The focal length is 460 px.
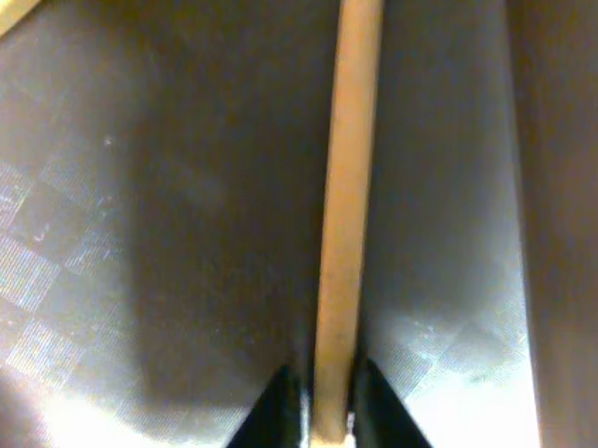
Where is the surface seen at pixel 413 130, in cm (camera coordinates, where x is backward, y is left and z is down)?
(-8.9, -2.2, -1.8)

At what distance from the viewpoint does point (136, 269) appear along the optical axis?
0.10 meters

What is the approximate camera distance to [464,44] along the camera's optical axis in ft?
0.28

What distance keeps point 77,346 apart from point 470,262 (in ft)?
0.28

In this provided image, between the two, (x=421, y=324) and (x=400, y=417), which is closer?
(x=400, y=417)

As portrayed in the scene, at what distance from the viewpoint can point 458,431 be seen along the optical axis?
99 mm

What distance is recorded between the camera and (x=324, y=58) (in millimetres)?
87

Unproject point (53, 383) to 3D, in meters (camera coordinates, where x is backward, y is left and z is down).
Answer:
(-0.099, 0.053, 0.034)

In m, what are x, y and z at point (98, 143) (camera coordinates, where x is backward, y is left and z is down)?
(-0.091, 0.039, -0.016)

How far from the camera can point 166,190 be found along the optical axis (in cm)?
9.2

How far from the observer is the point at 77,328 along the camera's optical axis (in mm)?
97

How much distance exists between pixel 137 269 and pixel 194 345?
20 millimetres

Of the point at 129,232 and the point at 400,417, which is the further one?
the point at 129,232

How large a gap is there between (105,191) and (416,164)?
6.2 centimetres

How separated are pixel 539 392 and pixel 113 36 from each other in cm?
11.2

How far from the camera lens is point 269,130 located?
90mm

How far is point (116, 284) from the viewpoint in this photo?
0.10 metres

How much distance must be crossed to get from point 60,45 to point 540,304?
10.7 centimetres

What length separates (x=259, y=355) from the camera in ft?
0.32

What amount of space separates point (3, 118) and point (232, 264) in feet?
0.17
